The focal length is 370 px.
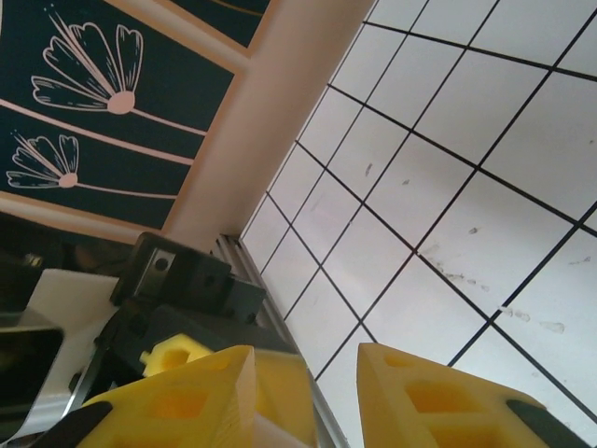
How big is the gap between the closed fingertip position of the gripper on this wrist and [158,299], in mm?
90

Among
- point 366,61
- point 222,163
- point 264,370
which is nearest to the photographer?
point 264,370

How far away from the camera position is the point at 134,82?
1.753 ft

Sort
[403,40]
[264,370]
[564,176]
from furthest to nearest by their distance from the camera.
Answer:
[403,40] > [564,176] > [264,370]

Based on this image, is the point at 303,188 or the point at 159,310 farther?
the point at 303,188

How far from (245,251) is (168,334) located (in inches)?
20.37

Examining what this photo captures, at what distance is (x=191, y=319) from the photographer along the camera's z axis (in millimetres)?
131

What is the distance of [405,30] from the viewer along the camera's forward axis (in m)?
0.47

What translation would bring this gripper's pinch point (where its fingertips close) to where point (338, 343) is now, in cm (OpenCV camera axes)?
(4.4, 9.9, 33.5)

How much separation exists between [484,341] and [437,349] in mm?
45

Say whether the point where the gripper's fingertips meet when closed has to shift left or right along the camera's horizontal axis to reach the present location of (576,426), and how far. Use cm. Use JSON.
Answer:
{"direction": "right", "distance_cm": 18.6}

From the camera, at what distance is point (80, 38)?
1.579 feet

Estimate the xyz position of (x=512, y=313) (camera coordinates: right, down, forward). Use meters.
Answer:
(0.172, 0.068, 0.294)

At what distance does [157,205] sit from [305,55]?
1.180 feet

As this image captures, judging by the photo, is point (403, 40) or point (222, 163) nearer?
point (403, 40)

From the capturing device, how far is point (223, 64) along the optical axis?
57.0 cm

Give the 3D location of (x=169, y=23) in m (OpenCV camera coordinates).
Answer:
(-0.181, -0.287, 0.513)

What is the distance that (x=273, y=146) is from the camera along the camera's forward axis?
2.204 ft

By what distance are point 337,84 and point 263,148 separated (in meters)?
0.18

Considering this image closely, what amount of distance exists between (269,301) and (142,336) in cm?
41.4

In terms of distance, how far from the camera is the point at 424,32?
441 mm

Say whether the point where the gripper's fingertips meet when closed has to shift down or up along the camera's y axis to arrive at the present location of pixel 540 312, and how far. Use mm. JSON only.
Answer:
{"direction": "down", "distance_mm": 30}

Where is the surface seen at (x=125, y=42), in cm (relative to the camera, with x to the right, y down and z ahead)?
(-23.9, -25.6, 50.4)

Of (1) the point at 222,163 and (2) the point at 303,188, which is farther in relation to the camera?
(1) the point at 222,163

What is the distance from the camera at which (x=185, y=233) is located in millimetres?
694

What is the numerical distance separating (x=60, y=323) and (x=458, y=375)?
13.5 cm

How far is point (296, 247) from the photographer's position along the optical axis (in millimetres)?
533
